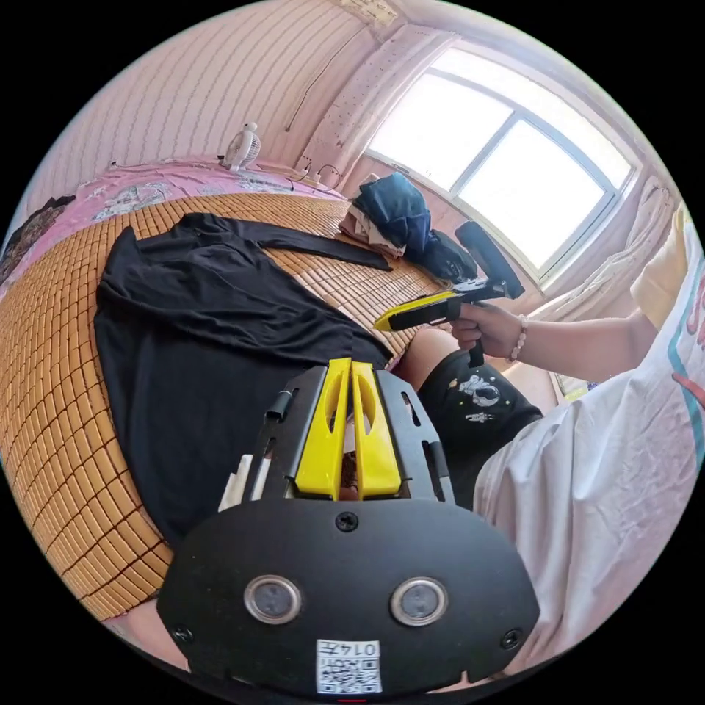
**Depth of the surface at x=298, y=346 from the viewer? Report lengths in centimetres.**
31.0 centimetres

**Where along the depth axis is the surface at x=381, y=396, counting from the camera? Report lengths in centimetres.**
9.5 centimetres

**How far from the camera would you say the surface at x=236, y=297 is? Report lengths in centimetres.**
30.5 centimetres

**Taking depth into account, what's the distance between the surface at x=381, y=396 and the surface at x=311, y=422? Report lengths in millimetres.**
34 millimetres

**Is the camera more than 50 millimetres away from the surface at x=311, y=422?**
yes

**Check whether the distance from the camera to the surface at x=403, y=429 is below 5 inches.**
yes

